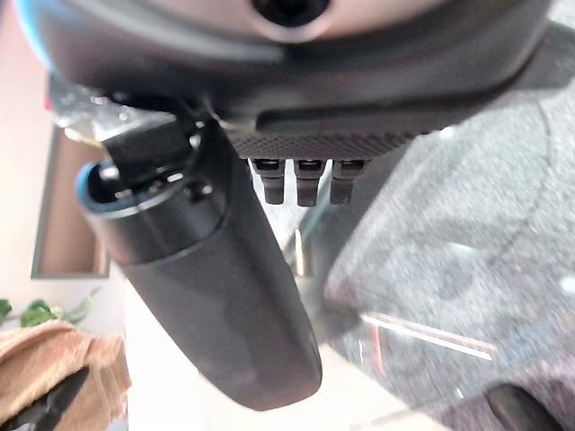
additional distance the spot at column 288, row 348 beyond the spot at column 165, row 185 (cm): 5.5
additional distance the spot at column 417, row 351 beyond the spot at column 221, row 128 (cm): 50.0
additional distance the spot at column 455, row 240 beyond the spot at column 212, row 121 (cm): 48.4
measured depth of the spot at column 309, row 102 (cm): 5.5
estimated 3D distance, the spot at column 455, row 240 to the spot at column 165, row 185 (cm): 61.5
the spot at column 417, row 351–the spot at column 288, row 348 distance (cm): 56.1
